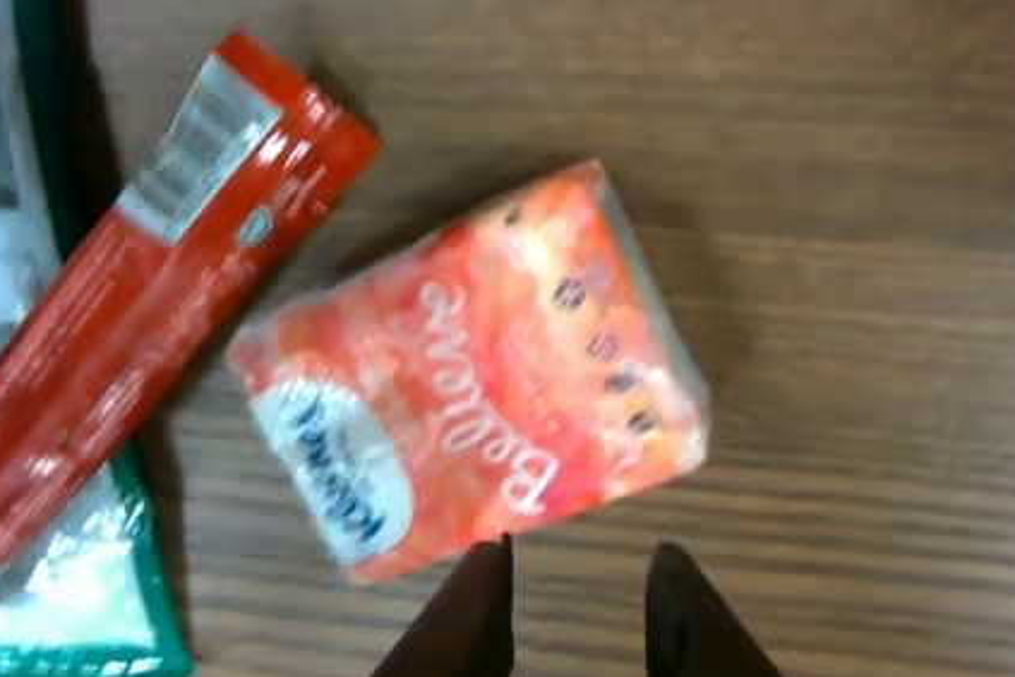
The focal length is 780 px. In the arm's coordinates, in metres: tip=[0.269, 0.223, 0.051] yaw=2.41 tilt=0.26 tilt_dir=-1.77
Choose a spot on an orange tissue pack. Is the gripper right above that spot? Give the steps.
Orange tissue pack: pixel (478, 370)
Where the gripper would land: (603, 474)
Error right in the picture ≈ -0.021 m
Error up in the picture ≈ 0.016 m
Picture right, in the arm's axes = (cos(yaw), sin(yaw)) = (cos(2.41), sin(2.41)) = (-0.744, 0.668)
Picture up, in the arm's axes = (-sin(yaw), cos(yaw)) = (-0.668, -0.744)
Move = error right * picture right + error up * picture up = -0.021 * (-0.744, 0.668) + 0.016 * (-0.668, -0.744) = (0.005, -0.026) m
Goal = tip + move = (0.269, 0.223) + (0.005, -0.026) = (0.274, 0.197) m
Length of the move = sqrt(0.005^2 + (-0.026)^2) = 0.026 m
Lined up (within 0.02 m)? 0.026 >= 0.02, so no
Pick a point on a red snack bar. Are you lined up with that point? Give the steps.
Red snack bar: pixel (133, 320)
Where the gripper would land: (603, 474)
Error right in the picture ≈ -0.093 m
Error up in the picture ≈ 0.017 m
Picture right, in the arm's axes = (cos(yaw), sin(yaw)) = (cos(2.41), sin(2.41)) = (-0.744, 0.668)
Picture up, in the arm's axes = (-sin(yaw), cos(yaw)) = (-0.668, -0.744)
Move = error right * picture right + error up * picture up = -0.093 * (-0.744, 0.668) + 0.017 * (-0.668, -0.744) = (0.058, -0.075) m
Goal = tip + move = (0.269, 0.223) + (0.058, -0.075) = (0.327, 0.148) m
Length of the move = sqrt(0.058^2 + (-0.075)^2) = 0.095 m
Lined up (within 0.02 m)? 0.095 >= 0.02, so no
